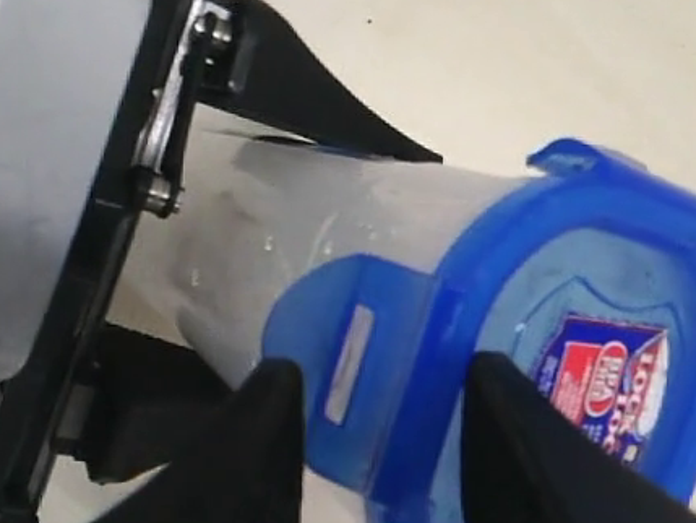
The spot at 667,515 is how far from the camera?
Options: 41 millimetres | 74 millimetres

74 millimetres

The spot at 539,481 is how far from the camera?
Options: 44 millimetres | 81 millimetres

81 millimetres

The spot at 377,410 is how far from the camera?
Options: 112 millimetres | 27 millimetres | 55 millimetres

112 millimetres

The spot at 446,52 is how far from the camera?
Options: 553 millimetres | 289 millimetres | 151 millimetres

289 millimetres

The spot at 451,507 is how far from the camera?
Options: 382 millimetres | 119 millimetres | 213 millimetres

119 millimetres

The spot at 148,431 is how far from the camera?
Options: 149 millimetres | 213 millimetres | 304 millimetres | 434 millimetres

149 millimetres

